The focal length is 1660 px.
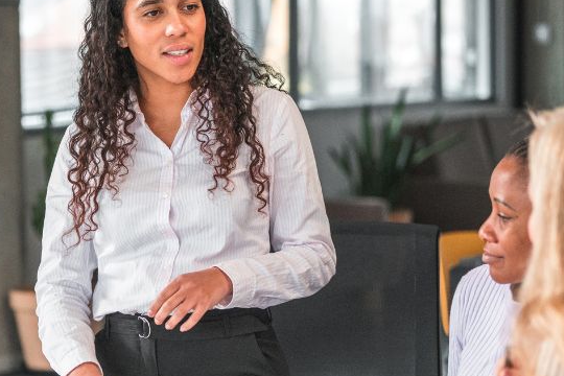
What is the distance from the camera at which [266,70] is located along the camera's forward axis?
322 centimetres

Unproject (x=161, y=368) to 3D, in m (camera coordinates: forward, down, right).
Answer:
(2.83, 0.31, -0.21)

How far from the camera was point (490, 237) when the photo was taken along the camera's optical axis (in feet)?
8.82

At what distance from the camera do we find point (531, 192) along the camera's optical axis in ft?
6.25

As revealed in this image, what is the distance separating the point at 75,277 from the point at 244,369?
0.37 meters

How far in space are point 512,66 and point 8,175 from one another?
6.21m

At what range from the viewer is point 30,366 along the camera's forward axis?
7764 mm

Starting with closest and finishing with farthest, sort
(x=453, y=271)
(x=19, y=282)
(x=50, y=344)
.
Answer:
(x=50, y=344), (x=453, y=271), (x=19, y=282)

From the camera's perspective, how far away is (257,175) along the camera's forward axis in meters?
2.97

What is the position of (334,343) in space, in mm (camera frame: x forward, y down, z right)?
(3426, 322, 109)

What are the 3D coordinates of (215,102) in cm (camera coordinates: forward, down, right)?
(296, -15, -12)

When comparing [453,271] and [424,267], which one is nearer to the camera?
[424,267]

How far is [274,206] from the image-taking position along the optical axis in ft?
9.95

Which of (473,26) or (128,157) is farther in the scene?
(473,26)

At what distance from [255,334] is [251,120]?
386 mm

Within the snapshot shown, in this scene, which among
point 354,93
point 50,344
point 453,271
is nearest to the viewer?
point 50,344

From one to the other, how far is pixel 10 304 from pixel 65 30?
1.62 meters

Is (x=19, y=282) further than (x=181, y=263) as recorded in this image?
Yes

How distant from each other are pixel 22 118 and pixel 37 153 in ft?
0.61

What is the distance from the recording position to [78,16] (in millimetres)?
8721

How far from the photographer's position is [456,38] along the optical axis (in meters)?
12.6

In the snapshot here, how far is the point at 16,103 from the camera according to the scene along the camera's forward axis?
7798 mm

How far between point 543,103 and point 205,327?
10.4m
